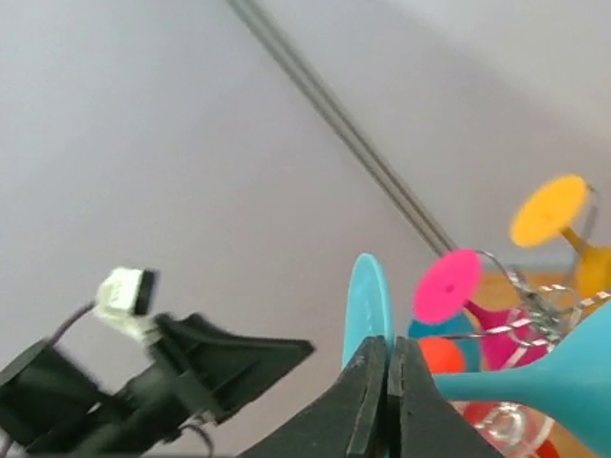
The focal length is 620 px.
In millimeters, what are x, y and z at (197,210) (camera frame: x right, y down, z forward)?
(-154, -26, 964)

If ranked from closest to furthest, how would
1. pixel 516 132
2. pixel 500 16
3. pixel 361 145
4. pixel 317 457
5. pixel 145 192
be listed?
1. pixel 317 457
2. pixel 500 16
3. pixel 516 132
4. pixel 145 192
5. pixel 361 145

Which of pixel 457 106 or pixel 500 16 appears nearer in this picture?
pixel 500 16

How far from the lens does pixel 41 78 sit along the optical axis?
88.0 centimetres

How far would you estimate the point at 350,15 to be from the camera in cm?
88.5

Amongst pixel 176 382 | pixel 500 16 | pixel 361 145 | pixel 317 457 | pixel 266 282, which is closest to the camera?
pixel 317 457

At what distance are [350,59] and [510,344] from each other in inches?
24.53

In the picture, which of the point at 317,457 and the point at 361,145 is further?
the point at 361,145

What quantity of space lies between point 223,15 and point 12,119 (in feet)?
1.094

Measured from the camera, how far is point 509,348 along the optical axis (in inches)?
17.40

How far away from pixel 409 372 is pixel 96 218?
84.2 centimetres

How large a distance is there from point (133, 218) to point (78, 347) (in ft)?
0.614

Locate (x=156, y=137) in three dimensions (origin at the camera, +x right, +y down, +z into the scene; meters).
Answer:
(-0.204, -0.127, 0.943)

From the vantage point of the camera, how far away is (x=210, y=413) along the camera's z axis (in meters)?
0.510

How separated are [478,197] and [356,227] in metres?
0.222

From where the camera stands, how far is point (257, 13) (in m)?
1.003

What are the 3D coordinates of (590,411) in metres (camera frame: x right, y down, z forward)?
(0.076, 0.049, 0.153)

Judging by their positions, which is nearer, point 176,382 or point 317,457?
point 317,457

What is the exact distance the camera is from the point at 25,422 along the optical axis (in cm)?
51.6

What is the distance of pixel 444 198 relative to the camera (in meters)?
1.073

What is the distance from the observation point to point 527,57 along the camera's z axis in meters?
0.727

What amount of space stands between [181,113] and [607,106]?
594 millimetres

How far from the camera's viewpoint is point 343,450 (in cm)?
7.9
